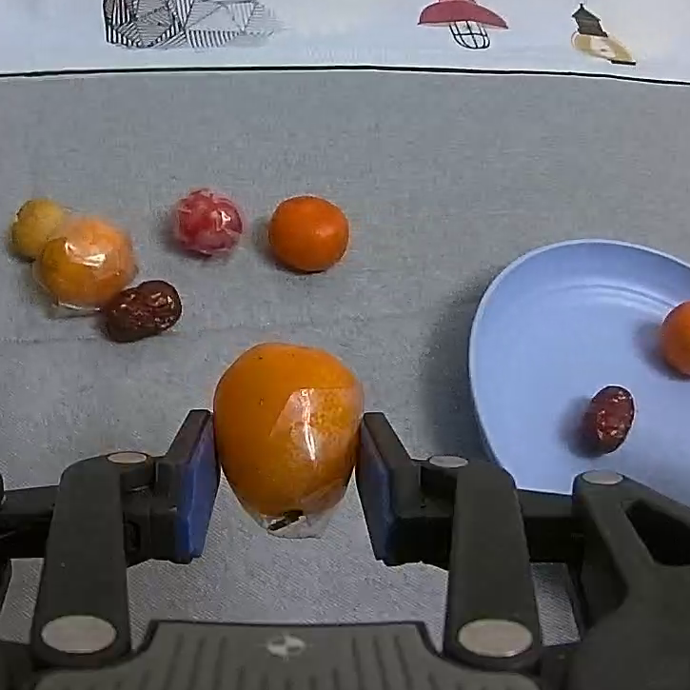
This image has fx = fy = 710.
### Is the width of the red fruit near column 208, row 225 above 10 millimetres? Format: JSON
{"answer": true}

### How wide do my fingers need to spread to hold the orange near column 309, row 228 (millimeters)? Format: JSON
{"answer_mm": 37}

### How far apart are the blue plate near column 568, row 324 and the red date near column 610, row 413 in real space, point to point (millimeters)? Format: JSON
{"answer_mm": 63}

